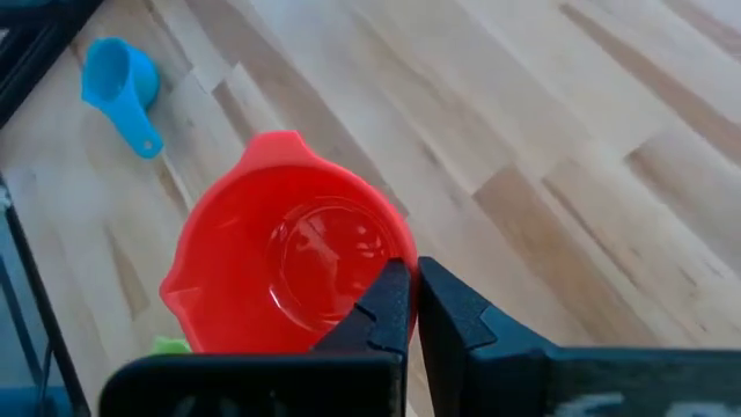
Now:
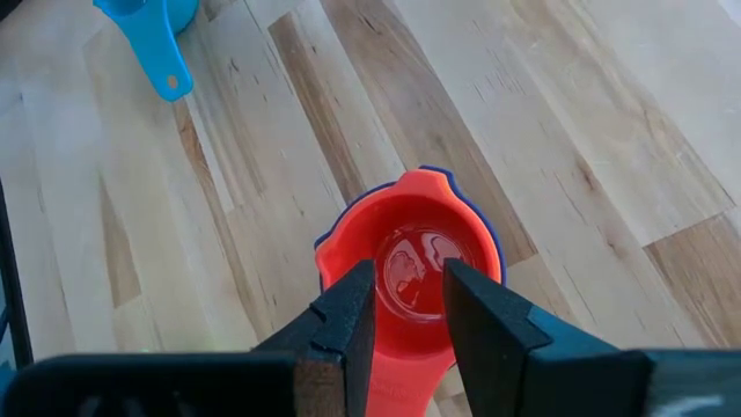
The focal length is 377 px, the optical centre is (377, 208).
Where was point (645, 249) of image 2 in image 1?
[472, 197]
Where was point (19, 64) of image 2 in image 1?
[27, 151]
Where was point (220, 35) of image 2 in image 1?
[178, 103]
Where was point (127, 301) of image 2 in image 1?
[141, 312]
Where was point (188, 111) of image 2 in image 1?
[164, 163]
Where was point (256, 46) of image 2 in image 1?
[205, 107]
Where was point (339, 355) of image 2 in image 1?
on the gripper
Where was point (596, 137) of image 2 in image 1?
[433, 129]
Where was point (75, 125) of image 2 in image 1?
[80, 190]
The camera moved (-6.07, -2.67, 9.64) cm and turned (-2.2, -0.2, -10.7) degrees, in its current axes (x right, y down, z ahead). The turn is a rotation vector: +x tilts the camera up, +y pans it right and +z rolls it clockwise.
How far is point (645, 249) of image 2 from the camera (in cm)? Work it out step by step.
In image 1: (472, 197)
Lens distortion: small
With the camera's turn undone = (472, 197) rotated by (2.2, 0.2, 10.7) degrees = (475, 201)
Disparity in x = 475 − 645 = -170 px
Pixels from centre = 475 − 377 = 98 px
Depth = (focal length × move right − pixels from centre × move ahead) / disparity = (377 × (-6.07) − 98 × 9.64) / (-170) = (-2288.39 − 944.72) / (-170) = -3233.11 / (-170) = 19.0 cm
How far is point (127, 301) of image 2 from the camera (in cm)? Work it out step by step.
In image 1: (141, 312)
Lens distortion: small
With the camera's turn undone = (141, 312) rotated by (2.2, 0.2, 10.7) degrees = (131, 252)
Disparity in y = 252 − 301 = -49 px
Pixels from centre = 252 − 208 = 44 px
Depth = (focal length × move down − pixels from centre × move ahead) / disparity = (377 × (-2.67) − 44 × 9.64) / (-49) = (-1006.59 − 424.16) / (-49) = -1430.75 / (-49) = 29.2 cm
